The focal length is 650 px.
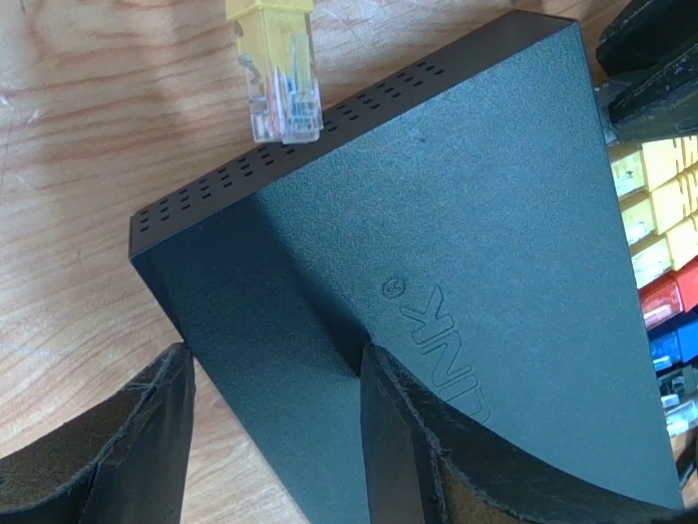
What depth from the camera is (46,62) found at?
0.423ft

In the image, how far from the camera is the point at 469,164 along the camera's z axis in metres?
0.138

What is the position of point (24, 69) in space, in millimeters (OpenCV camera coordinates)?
(-67, -40, 128)

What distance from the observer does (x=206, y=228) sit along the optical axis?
0.421 ft

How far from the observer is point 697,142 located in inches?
6.43

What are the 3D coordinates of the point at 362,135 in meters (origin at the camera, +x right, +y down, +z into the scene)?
(0.002, -0.025, 0.130)

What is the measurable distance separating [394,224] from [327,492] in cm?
7.4

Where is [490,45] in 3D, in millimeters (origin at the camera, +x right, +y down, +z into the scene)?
(29, -45, 140)

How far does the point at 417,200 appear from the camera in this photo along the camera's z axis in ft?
0.453

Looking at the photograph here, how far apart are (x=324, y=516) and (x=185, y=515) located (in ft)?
0.159

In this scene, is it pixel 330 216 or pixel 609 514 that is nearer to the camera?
pixel 609 514

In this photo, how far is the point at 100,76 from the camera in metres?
0.133

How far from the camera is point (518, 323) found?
0.158 m

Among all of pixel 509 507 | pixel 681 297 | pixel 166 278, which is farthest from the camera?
pixel 681 297

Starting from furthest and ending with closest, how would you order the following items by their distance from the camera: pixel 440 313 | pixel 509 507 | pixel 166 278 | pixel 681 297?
pixel 681 297 → pixel 440 313 → pixel 166 278 → pixel 509 507

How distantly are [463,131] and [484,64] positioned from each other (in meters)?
0.013

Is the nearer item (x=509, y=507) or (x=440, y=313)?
(x=509, y=507)

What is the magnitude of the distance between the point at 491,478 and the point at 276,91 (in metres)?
0.069

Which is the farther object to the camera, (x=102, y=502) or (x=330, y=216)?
(x=330, y=216)

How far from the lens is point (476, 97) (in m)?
0.133

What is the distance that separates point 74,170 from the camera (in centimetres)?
13.9

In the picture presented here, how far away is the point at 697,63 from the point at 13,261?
14.6 centimetres
